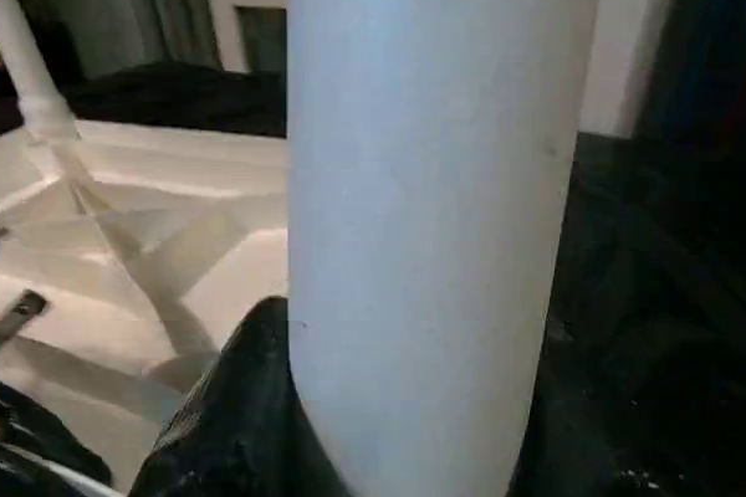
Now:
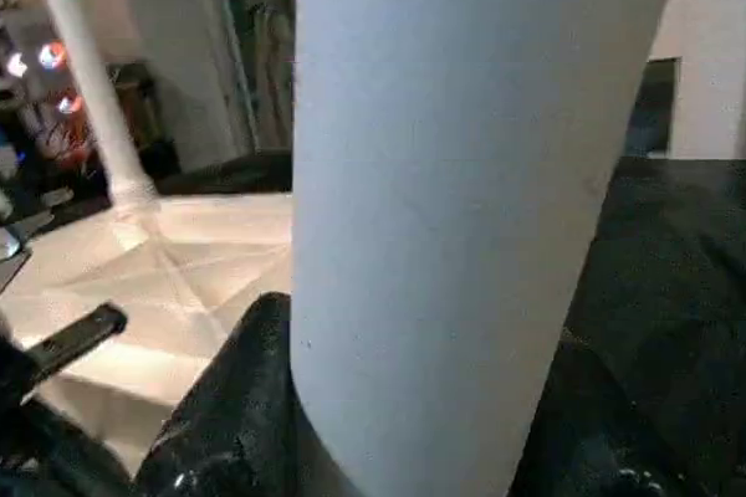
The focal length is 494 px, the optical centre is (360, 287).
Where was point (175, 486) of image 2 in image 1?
on the gripper
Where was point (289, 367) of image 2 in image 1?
on the gripper
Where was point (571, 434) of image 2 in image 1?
on the gripper
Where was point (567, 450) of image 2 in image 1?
on the gripper
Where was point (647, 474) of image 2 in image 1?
on the gripper
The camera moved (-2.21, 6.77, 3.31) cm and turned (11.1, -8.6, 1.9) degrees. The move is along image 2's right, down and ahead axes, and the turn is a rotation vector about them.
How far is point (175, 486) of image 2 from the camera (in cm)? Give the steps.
Match in image 1: it moves with the camera, so can't triangulate
Estimated depth ≈ 5.2 cm
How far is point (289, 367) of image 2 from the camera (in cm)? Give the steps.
Match in image 1: it moves with the camera, so can't triangulate
Estimated depth ≈ 7.2 cm
